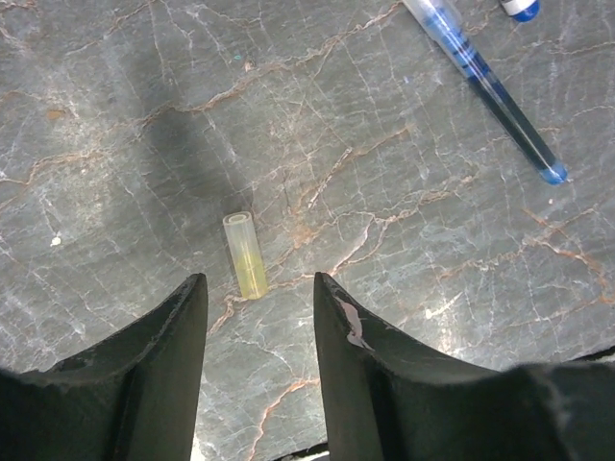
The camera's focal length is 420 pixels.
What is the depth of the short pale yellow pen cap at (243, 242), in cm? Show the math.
Physical size ~ 4.0 cm
Edges: (236, 212), (256, 299)
Size in pixels = sqrt((256 - 236)**2 + (299 - 212)**2) = 89 px
Distance from the camera = focal length * physical size / size in pixels = 420 * 4.0 / 89 = 18.9 cm
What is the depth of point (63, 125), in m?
0.155
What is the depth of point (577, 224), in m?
0.227
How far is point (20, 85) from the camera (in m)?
0.148
